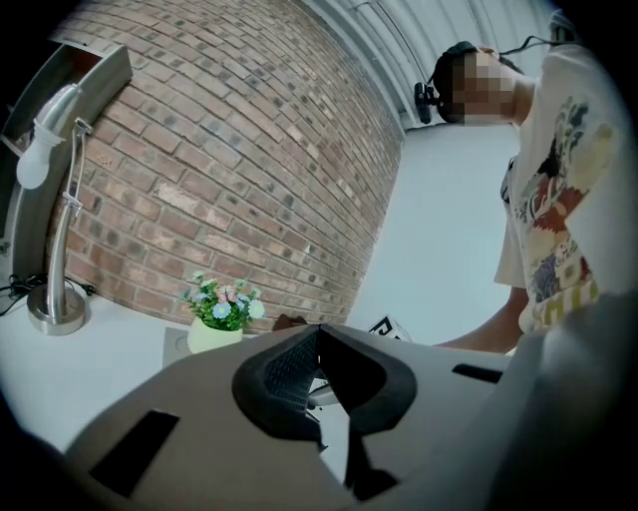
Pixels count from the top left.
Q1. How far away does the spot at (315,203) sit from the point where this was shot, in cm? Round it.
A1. 61cm

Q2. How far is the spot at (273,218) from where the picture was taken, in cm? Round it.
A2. 50cm

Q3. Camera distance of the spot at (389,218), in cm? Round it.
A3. 102cm

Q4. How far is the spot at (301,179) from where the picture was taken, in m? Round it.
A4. 0.54m

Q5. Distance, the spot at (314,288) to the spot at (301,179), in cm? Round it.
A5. 48cm

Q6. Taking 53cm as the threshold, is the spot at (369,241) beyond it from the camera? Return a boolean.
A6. true

